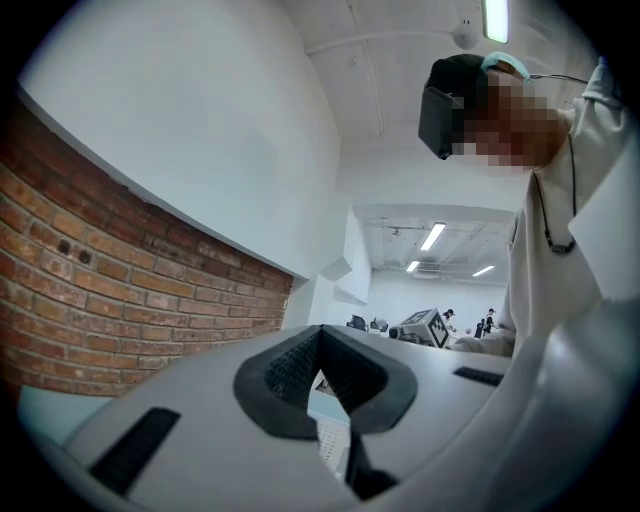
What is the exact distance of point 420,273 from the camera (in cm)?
535.1

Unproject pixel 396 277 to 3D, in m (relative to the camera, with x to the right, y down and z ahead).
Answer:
(3.145, 0.982, 5.732)

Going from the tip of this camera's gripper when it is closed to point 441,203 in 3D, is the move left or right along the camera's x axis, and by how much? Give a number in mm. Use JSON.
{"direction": "right", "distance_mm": 989}

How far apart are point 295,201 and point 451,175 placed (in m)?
1.420

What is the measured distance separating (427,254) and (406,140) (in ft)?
13.361

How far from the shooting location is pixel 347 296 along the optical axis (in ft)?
8.682

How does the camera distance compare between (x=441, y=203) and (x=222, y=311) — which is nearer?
(x=222, y=311)

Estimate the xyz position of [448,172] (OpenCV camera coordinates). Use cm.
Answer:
(119.7, -75.2, 104.6)

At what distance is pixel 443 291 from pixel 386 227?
14.212ft

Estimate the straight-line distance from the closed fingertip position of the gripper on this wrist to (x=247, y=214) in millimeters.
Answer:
568

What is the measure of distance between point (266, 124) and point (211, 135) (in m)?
0.323

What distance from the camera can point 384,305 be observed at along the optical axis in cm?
545.9

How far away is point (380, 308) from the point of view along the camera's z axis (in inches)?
214.88

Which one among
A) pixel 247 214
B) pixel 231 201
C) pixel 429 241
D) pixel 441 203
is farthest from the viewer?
pixel 429 241

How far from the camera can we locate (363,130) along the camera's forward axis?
142.8 centimetres

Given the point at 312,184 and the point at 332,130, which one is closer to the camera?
the point at 312,184

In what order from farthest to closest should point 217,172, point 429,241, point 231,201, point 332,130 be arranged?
1. point 429,241
2. point 332,130
3. point 231,201
4. point 217,172

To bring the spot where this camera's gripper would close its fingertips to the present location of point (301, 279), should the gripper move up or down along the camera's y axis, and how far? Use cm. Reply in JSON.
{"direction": "down", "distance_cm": 14.0}

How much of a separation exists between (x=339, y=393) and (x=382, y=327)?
4.511m

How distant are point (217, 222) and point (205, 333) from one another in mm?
471

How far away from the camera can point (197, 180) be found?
35.5 cm

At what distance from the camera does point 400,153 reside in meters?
1.298

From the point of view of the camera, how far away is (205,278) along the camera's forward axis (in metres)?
0.524

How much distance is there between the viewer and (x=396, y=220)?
2.903 m

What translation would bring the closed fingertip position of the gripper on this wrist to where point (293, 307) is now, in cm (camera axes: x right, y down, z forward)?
(-19.4, 33.6, 93.4)

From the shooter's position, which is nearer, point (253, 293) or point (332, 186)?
point (253, 293)

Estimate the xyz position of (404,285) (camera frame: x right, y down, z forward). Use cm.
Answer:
(340.0, 128.3, 550.7)
